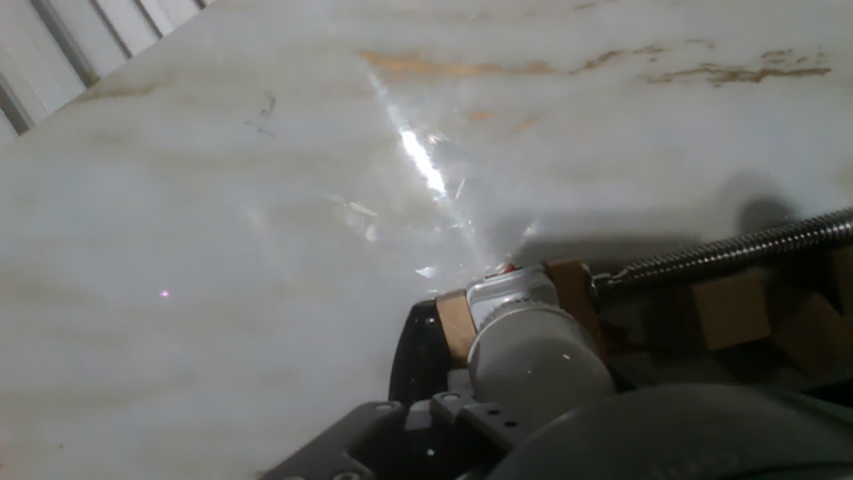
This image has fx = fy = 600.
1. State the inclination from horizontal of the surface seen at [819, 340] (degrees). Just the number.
5
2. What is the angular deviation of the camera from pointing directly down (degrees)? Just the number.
4
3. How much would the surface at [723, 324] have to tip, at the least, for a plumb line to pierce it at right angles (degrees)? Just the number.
2
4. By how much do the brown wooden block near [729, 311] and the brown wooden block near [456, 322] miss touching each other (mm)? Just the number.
96
